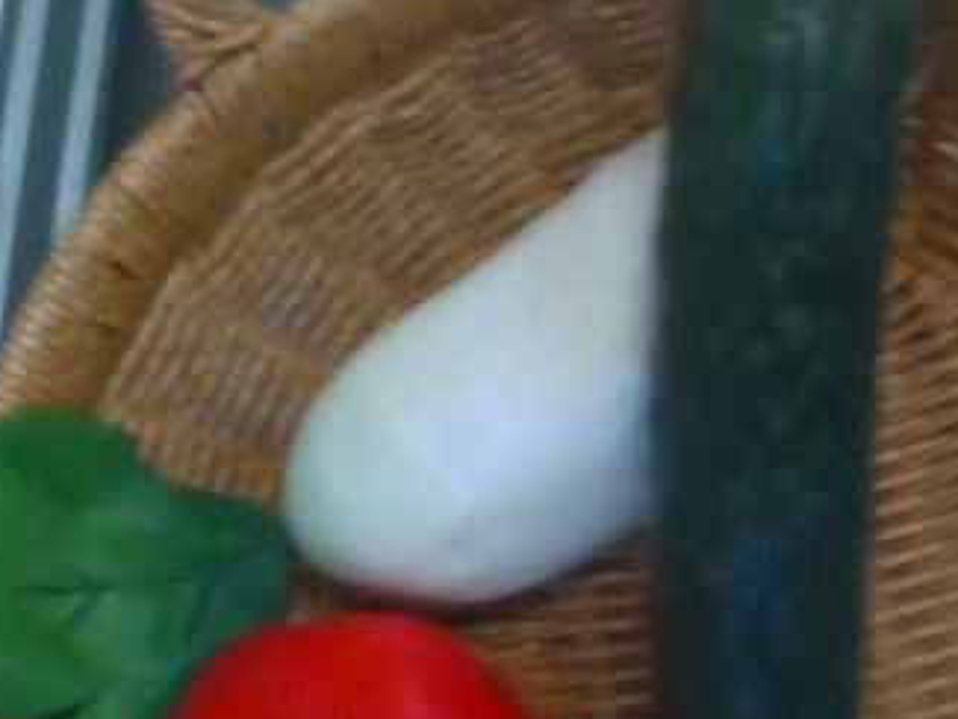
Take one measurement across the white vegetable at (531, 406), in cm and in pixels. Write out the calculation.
Actual size ≈ 5.7 cm
Edge pixels: (441, 289), (628, 531)
Apparent size = sqrt((628 - 441)^2 + (531 - 289)^2) = 306 px
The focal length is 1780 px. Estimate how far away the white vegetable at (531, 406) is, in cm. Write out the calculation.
Distance = focal length * actual size / apparent size = 1780 * 5.7 / 306 = 33.2 cm
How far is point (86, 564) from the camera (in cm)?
32.9
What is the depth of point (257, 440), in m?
0.37
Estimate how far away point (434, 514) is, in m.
0.32
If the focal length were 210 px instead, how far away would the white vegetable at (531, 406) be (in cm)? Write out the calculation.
Distance = focal length * actual size / apparent size = 210 * 5.7 / 306 = 3.9 cm
